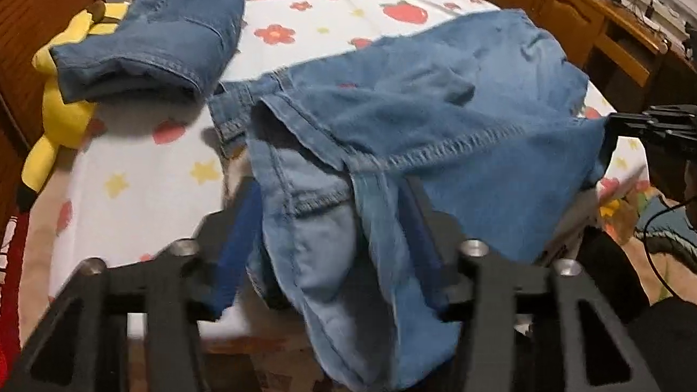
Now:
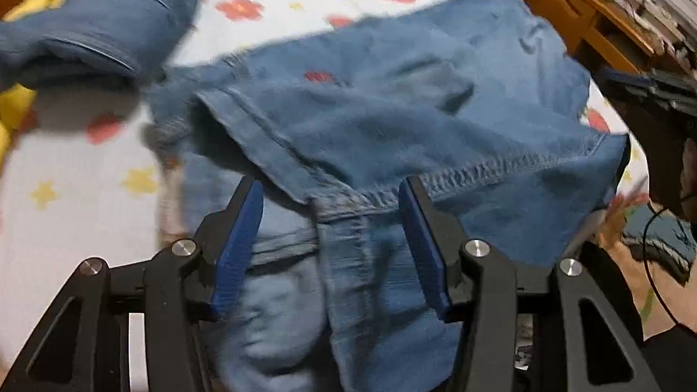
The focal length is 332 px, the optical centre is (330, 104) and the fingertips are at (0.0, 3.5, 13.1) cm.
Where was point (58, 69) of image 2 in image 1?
[124, 84]
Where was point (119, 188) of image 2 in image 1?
[186, 177]
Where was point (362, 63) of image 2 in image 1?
[380, 74]
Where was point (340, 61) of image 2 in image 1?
[362, 74]
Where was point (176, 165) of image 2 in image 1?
[238, 154]
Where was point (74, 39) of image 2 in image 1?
[144, 58]
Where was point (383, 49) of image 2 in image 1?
[397, 62]
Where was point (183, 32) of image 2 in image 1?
[230, 55]
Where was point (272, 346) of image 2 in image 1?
[317, 276]
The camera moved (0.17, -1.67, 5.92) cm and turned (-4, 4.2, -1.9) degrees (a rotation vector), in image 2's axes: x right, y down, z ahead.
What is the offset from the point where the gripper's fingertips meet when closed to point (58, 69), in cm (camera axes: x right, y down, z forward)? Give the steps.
In image 1: (124, 84)
Lens distortion: too large to triangulate
Depth by eye: about 18.5 cm
Right of the camera: about -20.4 cm
Down from the camera: about -2.6 cm
From the fingertips = (right, down, depth) - fingertips = (-20.4, -2.6, 18.5) - (0.0, 3.5, 13.1) = (-20.4, -6.1, 5.4) cm
Is that point where the fingertips would close? no
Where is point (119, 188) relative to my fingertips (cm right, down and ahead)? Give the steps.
In image 1: (186, 177)
Lens distortion: too large to triangulate
Depth by eye: about 17.8 cm
Right of the camera: about -13.7 cm
Down from the camera: about 5.5 cm
From the fingertips = (right, down, depth) - fingertips = (-13.7, 5.5, 17.8) - (0.0, 3.5, 13.1) = (-13.7, 2.0, 4.7) cm
Is that point where the fingertips would close? no
